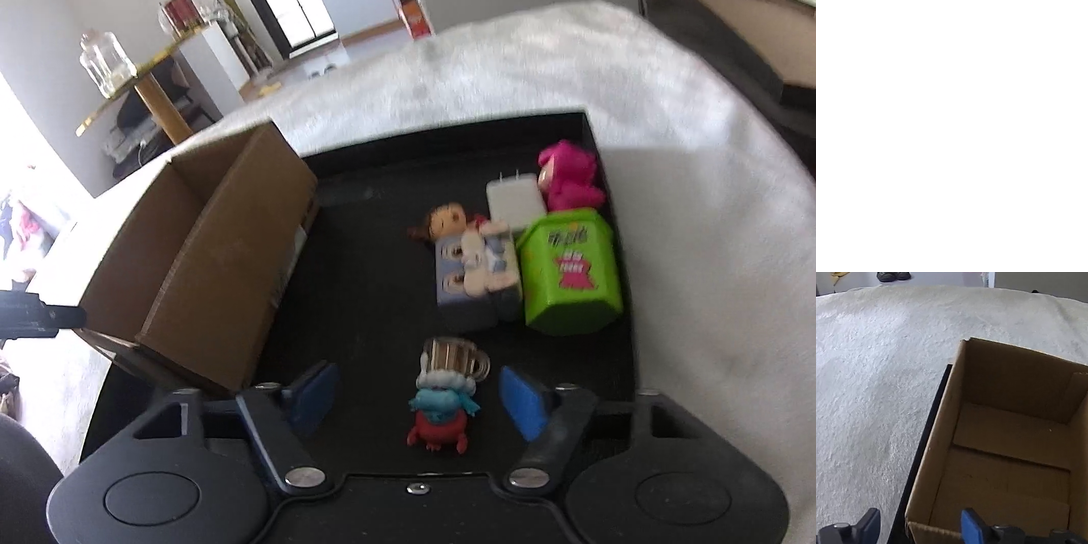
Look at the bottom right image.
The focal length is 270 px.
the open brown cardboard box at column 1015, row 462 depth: 282 millimeters
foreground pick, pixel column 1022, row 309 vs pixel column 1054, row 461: pixel column 1054, row 461
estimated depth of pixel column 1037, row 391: 290 millimeters
